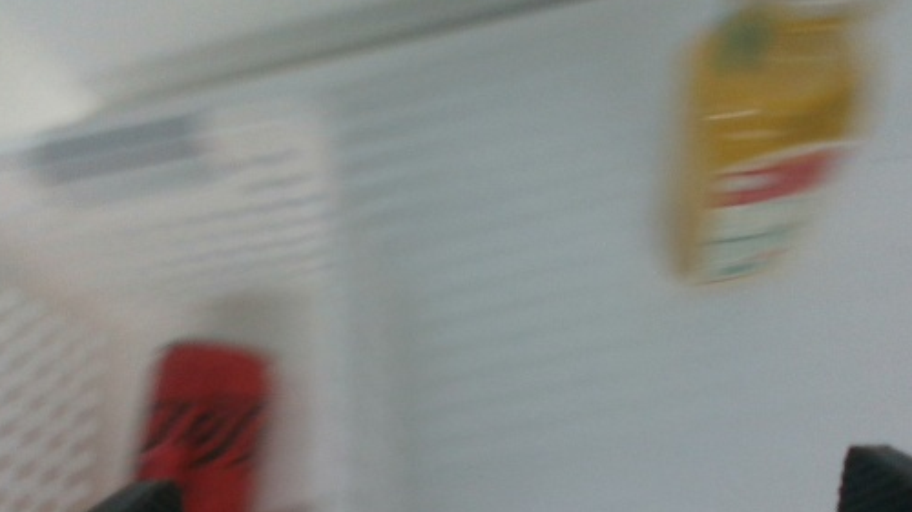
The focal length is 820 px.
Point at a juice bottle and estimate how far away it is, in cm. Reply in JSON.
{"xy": [768, 141], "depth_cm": 29.3}
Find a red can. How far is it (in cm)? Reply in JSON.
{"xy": [207, 471], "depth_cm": 37.4}
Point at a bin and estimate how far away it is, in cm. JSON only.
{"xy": [2, 361], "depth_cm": 36.9}
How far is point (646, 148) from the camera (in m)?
0.46
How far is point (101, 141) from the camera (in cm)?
33.3
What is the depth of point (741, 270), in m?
0.41
